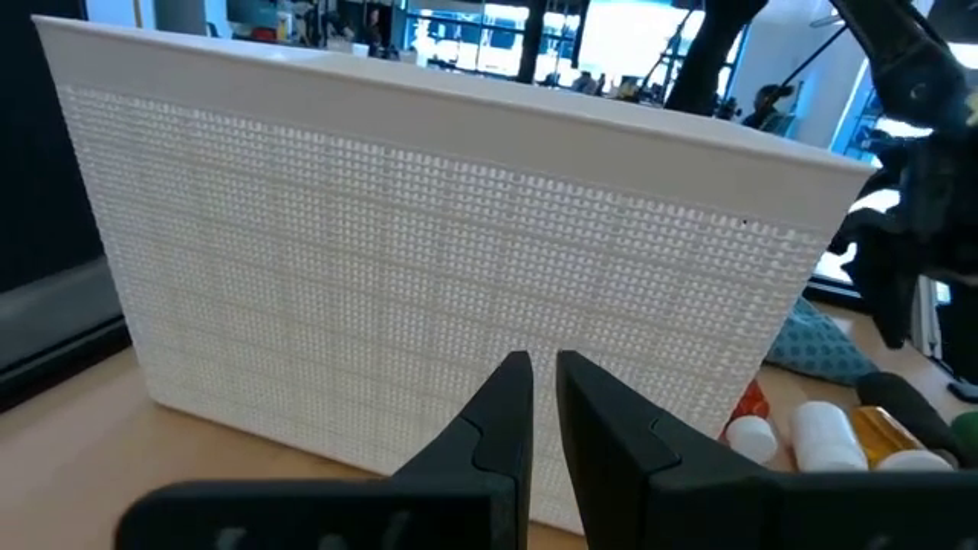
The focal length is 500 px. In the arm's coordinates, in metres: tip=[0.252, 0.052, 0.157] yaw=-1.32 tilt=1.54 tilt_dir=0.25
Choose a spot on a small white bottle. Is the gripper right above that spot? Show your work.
Small white bottle: pixel (822, 436)
Going straight down, the gripper lands: below the picture
Error right in the picture ≈ 0.246 m
Error up in the picture ≈ 0.185 m
Picture right, in the arm's axes = (cos(yaw), sin(yaw)) = (cos(-1.32), sin(-1.32)) = (0.248, -0.969)
Picture up, in the arm's axes = (-sin(yaw), cos(yaw)) = (0.969, 0.248)
Move = error right * picture right + error up * picture up = 0.246 * (0.248, -0.969) + 0.185 * (0.969, 0.248) = (0.240, -0.192) m
Goal = tip + move = (0.252, 0.052) + (0.240, -0.192) = (0.492, -0.140) m
Length of the move = sqrt(0.240^2 + (-0.192)^2) = 0.307 m
Lined up (within 0.02 m)? 0.307 >= 0.02, so no
